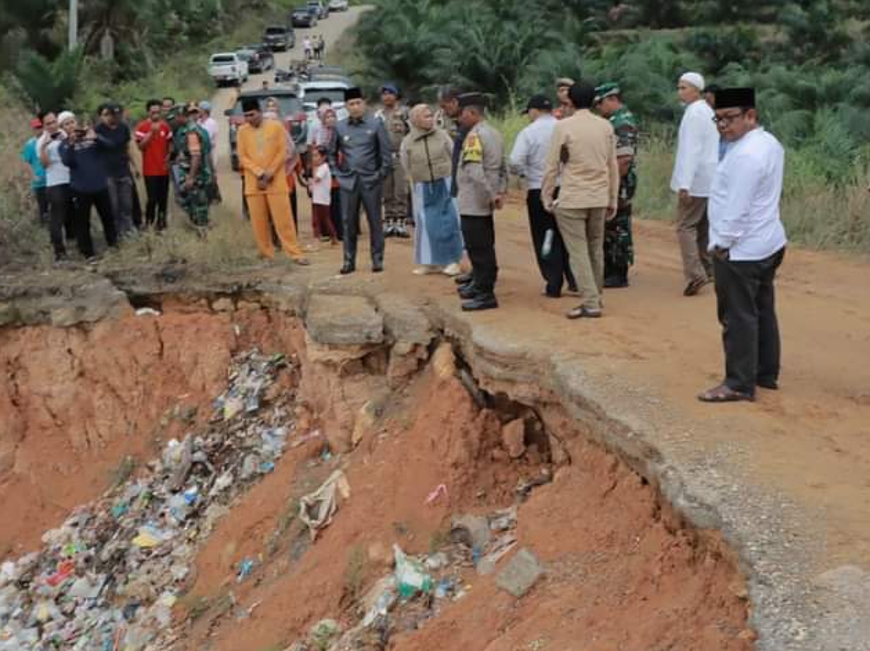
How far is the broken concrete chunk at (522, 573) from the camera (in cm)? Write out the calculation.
Opposite edges: (533, 553), (502, 590)
True span: about 23.2 cm
Span in pixels = sqrt((533 - 502)^2 + (590 - 553)^2) = 48 px
Focal length: about 990 px
Distance = focal length * true span / span in pixels = 990 * 23.2 / 48 = 478.5 cm
